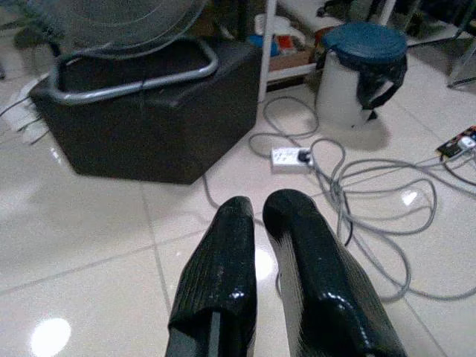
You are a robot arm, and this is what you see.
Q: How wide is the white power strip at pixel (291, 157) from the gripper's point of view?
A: approximately 9.1 centimetres
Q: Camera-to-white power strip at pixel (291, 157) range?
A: approximately 101.5 centimetres
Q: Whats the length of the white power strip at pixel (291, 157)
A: approximately 13.8 centimetres
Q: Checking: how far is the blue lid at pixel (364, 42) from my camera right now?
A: approximately 96.6 centimetres
